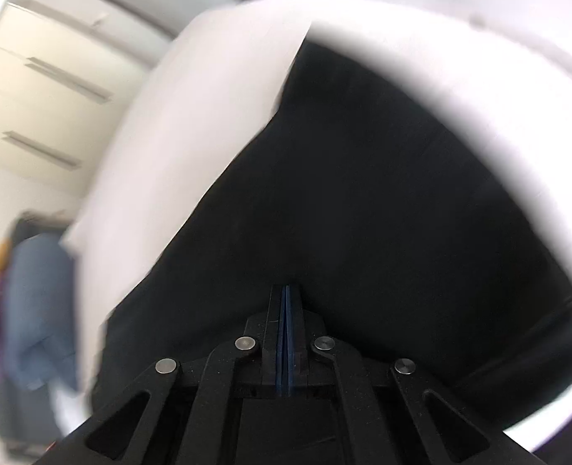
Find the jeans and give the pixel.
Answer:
(379, 206)

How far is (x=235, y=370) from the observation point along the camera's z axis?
0.069 meters

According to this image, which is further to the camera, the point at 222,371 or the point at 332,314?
the point at 332,314

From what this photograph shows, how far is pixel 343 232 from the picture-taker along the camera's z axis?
0.119m

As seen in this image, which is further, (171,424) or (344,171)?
(344,171)

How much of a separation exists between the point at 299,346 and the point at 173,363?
0.042 meters

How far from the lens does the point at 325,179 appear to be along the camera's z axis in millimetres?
131

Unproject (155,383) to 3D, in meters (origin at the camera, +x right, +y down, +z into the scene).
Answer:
(-0.038, 0.044, 0.060)

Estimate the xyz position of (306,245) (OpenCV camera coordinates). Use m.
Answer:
(0.010, 0.006, 0.128)

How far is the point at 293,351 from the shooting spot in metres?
0.078

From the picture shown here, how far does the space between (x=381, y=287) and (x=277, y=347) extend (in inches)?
1.97

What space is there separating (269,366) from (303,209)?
0.083m

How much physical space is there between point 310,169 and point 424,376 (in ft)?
0.368

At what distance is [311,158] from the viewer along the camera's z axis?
13.9 centimetres

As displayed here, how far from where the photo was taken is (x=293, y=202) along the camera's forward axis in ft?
0.453

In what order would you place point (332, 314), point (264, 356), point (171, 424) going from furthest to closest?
point (332, 314) > point (264, 356) > point (171, 424)

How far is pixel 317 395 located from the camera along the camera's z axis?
68 mm

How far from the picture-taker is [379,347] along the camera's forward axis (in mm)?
94
